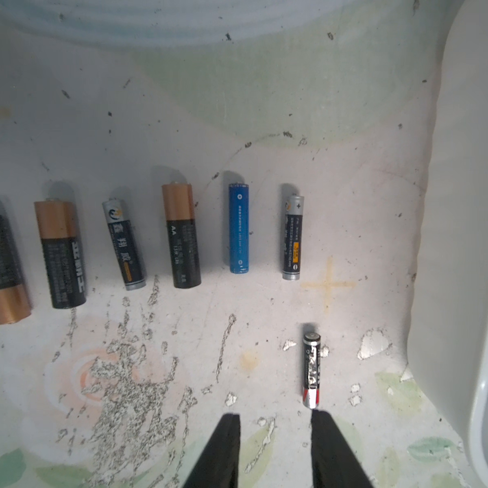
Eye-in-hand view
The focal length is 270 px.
Query: How far away from the fingertips is the dark blue battery at 239,190?
A. 5cm
B. 1cm
C. 9cm
D. 2cm
Result: C
